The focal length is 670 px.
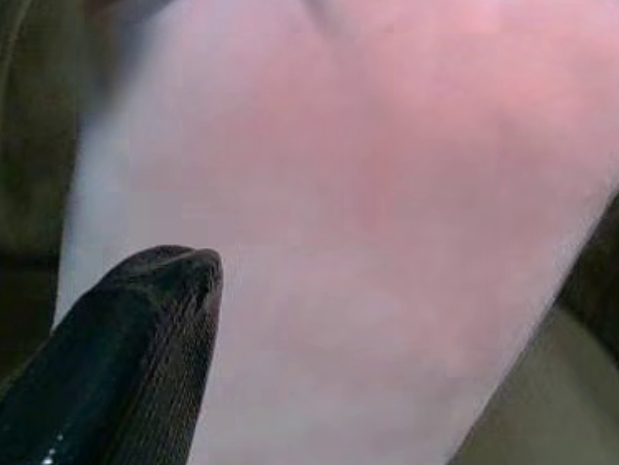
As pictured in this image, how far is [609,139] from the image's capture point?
28.6cm

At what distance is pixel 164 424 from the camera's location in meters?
0.079

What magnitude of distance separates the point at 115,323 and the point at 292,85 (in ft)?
0.629

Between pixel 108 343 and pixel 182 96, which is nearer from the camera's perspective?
pixel 108 343

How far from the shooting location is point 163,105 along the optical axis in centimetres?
26.1

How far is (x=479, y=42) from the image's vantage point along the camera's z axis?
0.260 meters

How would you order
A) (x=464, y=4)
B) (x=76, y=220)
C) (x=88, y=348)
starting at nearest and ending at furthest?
(x=88, y=348) → (x=464, y=4) → (x=76, y=220)

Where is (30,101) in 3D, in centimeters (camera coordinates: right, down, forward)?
(-19.6, -9.3, 50.4)

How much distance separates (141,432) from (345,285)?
8.35 inches

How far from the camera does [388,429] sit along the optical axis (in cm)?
33.0

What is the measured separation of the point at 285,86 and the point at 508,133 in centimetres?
9.4

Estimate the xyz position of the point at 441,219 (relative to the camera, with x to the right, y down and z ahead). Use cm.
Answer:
(5.7, -0.6, 28.8)

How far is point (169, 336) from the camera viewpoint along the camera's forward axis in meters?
0.080

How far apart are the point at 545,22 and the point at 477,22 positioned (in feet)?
0.111

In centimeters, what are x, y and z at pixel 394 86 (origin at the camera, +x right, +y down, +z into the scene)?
(3.3, -5.6, 25.6)

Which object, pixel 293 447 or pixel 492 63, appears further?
pixel 293 447

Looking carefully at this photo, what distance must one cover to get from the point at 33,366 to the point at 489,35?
23.3 centimetres

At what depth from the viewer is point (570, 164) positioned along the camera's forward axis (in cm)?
28.2

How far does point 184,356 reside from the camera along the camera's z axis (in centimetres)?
8.8

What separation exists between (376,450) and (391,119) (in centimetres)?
17.2

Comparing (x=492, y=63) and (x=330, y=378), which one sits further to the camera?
(x=330, y=378)

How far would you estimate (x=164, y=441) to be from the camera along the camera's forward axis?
3.14 inches

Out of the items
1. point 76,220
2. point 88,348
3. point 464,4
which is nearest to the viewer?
point 88,348
